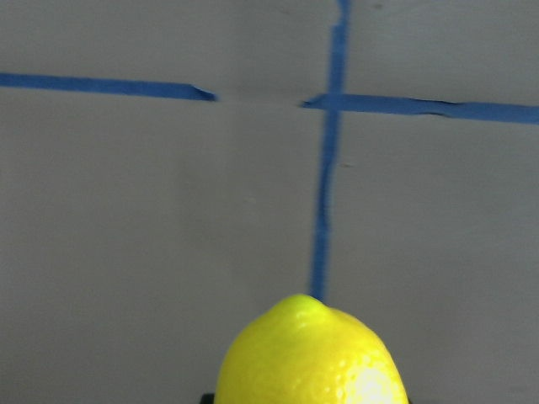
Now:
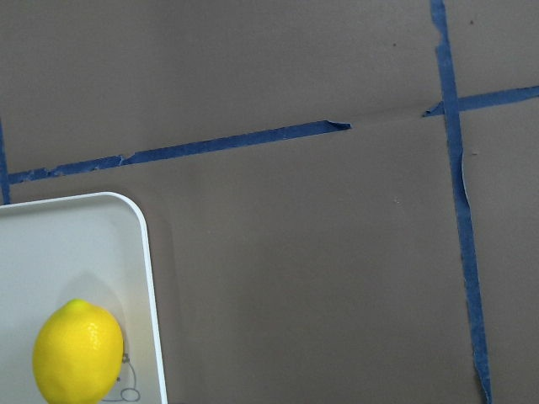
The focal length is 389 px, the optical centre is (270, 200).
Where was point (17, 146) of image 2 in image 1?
out of view
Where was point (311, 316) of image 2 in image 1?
hidden
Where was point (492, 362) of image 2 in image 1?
out of view
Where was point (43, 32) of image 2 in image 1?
out of view
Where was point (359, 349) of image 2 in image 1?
hidden
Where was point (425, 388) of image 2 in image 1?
out of view
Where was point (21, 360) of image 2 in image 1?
out of view
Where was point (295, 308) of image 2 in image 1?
hidden
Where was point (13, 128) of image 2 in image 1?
out of view
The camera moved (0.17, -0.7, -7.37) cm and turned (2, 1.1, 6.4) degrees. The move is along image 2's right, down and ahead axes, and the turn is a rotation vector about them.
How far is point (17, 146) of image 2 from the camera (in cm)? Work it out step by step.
Match in image 1: out of view, so can't triangulate
Depth by eye ~ 36.4 cm
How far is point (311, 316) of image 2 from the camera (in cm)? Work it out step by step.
Match in image 1: hidden, so can't triangulate
Depth by eye ~ 31.3 cm
